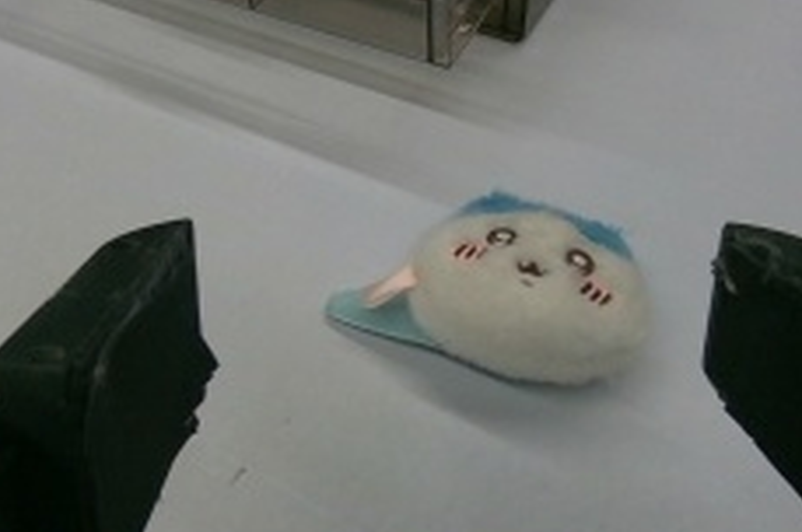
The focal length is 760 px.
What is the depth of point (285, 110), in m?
0.290
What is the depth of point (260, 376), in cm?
21.7
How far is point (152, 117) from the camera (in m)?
0.291
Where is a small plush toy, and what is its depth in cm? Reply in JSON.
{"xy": [530, 285], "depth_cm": 19.1}
